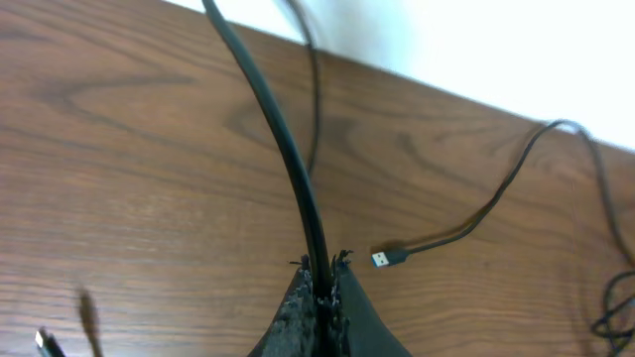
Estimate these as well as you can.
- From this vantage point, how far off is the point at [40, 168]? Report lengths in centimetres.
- Maybe 23.1 cm.
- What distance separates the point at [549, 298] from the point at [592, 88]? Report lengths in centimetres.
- I'd say 22.9 cm.
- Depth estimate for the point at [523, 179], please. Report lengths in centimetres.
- Depth: 37.9 cm.
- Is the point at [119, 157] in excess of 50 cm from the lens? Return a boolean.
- false
